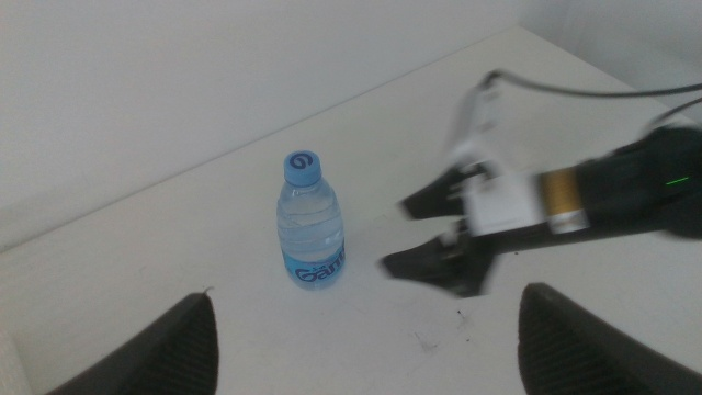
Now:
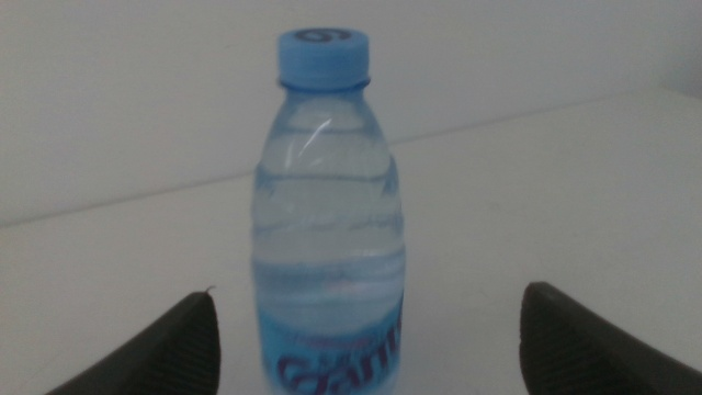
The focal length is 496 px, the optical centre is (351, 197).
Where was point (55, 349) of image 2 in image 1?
[181, 278]
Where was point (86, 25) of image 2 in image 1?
[136, 94]
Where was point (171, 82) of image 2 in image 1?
[188, 110]
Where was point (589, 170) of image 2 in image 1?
[453, 117]
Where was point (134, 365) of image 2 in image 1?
on the gripper
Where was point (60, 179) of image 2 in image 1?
[133, 178]
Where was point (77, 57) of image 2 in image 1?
[134, 112]
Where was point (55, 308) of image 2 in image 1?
[169, 258]
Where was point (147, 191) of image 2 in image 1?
[182, 172]
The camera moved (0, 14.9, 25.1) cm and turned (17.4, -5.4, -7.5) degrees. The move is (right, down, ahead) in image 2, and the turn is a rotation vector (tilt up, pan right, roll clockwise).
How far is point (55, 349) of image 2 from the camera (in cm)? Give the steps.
Match in image 1: (181, 278)
Lens distortion: small
Without the rotation = (181, 278) rotated by (-17.4, 5.4, 7.5) degrees = (199, 418)
Parallax in x = 199 - 55 = 144 px
Pixels from centre = 199 - 351 = -152 px
Depth = (focal length * move right - pixels from centre * move ahead) / parallax = (496 * 0 - (-152) * 25.1) / 144 = (0 - (-3815.2)) / 144 = 3815.2 / 144 = 26.5 cm
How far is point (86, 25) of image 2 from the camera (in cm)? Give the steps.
Match in image 1: (136, 94)
Lens distortion: small
Without the rotation = (136, 94) rotated by (-17.4, 5.4, 7.5) degrees = (199, 224)
Parallax in y = 224 - 25 = 199 px
Pixels from centre = 224 - 197 = 27 px
Depth = (focal length * move down - pixels from centre * move ahead) / parallax = (496 * 14.9 - 27 * 25.1) / 199 = (7390.4 - 677.7) / 199 = 6712.7 / 199 = 33.7 cm
